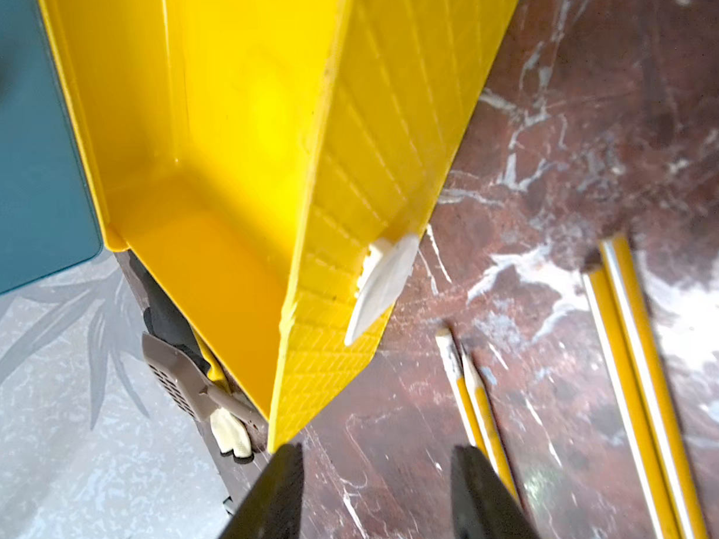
Where's the pencil at pixel [476, 389] relative to the claw, left or right? -> Right.
How far away along the pointing direction is the pencil at pixel [476, 389] from the gripper fingertips (centimetres)? -> 6.0 centimetres.
